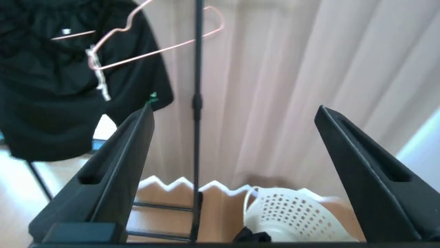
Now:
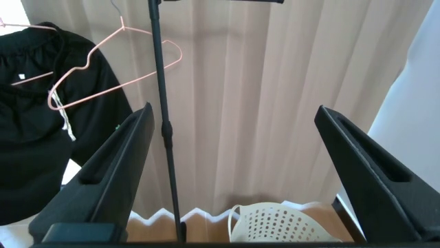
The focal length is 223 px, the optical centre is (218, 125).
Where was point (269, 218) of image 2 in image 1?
[285, 204]
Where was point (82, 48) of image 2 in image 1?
[126, 9]
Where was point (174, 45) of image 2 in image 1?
[216, 13]
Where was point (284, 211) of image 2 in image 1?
[302, 200]
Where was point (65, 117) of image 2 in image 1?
[102, 77]
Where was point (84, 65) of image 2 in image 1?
[124, 26]
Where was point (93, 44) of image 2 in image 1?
[136, 6]
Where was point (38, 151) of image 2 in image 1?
[76, 106]
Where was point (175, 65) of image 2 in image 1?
[215, 34]
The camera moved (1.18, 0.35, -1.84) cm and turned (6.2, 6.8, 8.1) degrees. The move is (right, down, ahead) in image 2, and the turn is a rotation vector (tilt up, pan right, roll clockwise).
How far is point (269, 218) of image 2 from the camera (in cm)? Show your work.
In image 1: (285, 204)
Lens distortion: small
Without the rotation = (285, 204) rotated by (-6.2, -6.8, -8.1) degrees = (271, 221)
Disparity in y = 221 - 218 = 3 px, too small to triangulate
Depth: about 110.8 cm
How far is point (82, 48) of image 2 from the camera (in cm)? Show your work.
In image 1: (126, 9)
Lens distortion: small
Without the rotation = (126, 9) rotated by (-6.2, -6.8, -8.1) degrees = (84, 48)
Disparity in x = 84 - 82 = 2 px, too small to triangulate
Depth: about 62.0 cm
